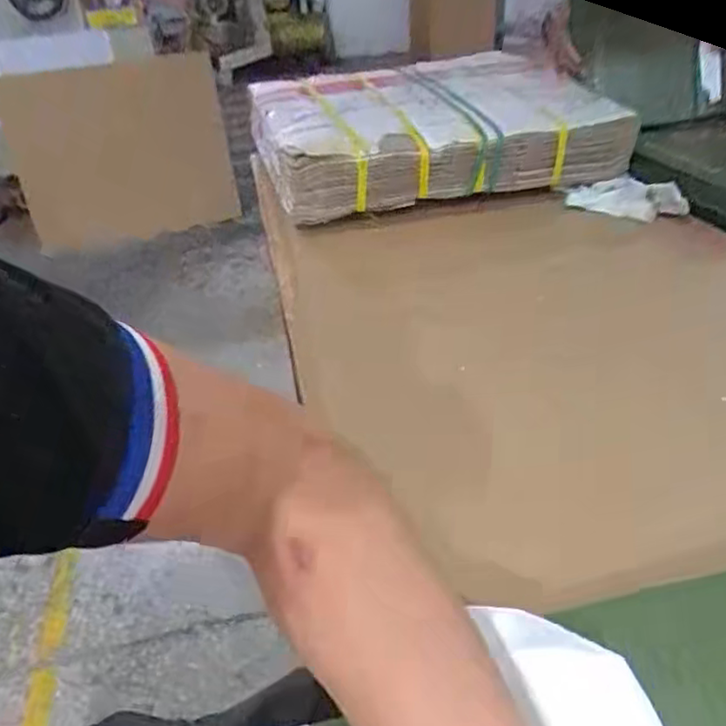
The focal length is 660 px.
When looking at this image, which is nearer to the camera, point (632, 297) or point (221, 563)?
point (632, 297)

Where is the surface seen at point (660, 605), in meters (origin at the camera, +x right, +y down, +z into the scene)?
(0.160, 0.130, 0.353)

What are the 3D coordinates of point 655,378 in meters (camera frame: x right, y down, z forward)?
(0.455, 0.024, 1.021)

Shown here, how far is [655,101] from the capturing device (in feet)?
3.395

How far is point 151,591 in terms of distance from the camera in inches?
53.20

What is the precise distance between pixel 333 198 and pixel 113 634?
942 mm

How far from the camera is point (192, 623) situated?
127.2 cm

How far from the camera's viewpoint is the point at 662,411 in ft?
3.476

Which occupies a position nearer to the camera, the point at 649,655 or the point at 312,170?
the point at 649,655

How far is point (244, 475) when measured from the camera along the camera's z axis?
0.269 m

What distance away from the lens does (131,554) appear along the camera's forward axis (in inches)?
55.43

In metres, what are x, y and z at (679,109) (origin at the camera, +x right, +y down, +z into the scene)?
(0.520, -0.417, 1.076)

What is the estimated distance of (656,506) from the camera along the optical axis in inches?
46.45

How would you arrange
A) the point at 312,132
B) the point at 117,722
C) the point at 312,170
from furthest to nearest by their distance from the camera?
the point at 312,132, the point at 312,170, the point at 117,722

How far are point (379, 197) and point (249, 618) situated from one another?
32.71 inches

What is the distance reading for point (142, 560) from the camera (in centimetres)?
139.8

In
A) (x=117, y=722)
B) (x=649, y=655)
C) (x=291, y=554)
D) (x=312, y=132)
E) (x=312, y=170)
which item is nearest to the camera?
(x=291, y=554)

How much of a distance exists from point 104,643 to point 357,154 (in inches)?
40.86

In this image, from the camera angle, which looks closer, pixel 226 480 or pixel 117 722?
pixel 226 480

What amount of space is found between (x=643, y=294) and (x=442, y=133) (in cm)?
38.8

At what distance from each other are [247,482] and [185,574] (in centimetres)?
119.8

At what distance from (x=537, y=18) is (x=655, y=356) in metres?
0.763

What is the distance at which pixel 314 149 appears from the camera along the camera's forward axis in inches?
35.19
